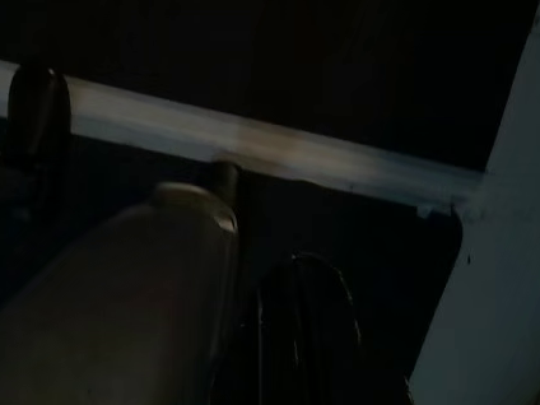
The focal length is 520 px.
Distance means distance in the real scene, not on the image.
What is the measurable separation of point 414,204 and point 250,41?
27.6 cm

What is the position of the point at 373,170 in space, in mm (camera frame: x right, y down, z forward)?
(124, -39, 623)

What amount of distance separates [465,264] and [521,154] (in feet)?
0.49

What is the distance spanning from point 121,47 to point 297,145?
235 millimetres

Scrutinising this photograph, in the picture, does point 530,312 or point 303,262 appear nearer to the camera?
point 303,262

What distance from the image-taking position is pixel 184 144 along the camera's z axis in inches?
24.12

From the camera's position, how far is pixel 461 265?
659 millimetres

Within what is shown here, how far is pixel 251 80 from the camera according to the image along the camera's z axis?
1.965 ft

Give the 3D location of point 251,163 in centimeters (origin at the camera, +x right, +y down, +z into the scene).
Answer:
(-2.2, -4.7, 61.6)

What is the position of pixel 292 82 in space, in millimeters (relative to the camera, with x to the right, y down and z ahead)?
(25, -140, 600)

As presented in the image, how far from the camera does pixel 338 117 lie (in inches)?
24.01

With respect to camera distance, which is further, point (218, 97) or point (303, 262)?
point (218, 97)

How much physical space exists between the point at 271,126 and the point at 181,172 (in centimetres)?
12.2

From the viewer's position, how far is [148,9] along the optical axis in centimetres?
58.4

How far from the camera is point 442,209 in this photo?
2.102 feet

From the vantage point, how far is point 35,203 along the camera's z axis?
23.80 inches

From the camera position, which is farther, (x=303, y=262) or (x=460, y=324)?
(x=460, y=324)

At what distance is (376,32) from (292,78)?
0.11m

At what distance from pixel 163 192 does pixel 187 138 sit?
0.30m

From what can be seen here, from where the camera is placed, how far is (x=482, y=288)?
66.8cm

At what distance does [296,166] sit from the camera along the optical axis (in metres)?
0.62
